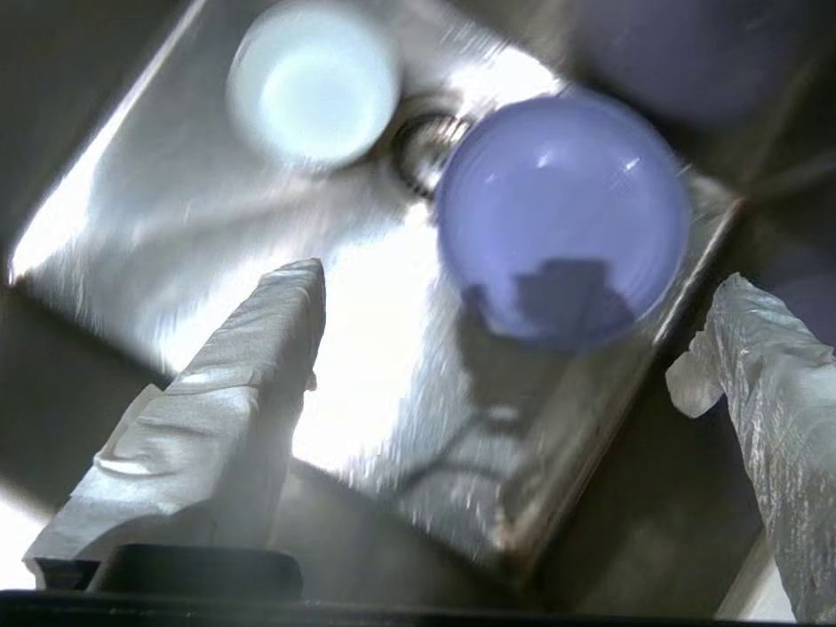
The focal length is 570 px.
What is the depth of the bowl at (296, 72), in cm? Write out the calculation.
Physical size ≈ 12.0 cm
Endpoints: (237, 51), (394, 109)
Apparent size = √((394 - 237)² + (109 - 51)²) = 167 px
Distance from the camera = focal length · physical size / apparent size = 570 · 12.0 / 167 = 41.0 cm
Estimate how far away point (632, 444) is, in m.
0.426
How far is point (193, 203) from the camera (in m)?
0.452
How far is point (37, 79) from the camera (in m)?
0.377
